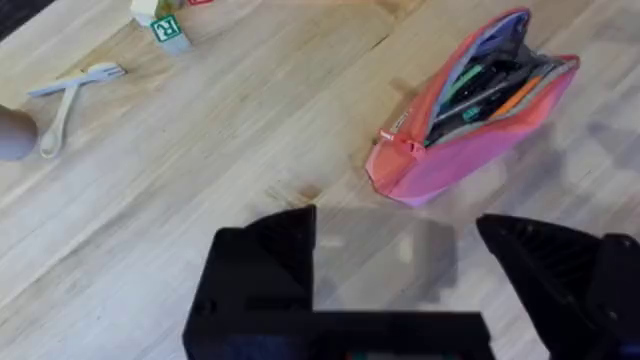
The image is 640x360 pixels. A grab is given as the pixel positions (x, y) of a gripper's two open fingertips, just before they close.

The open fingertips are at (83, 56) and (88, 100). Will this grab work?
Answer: Yes

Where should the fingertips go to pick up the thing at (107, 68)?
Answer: [[93, 62], [97, 89]]

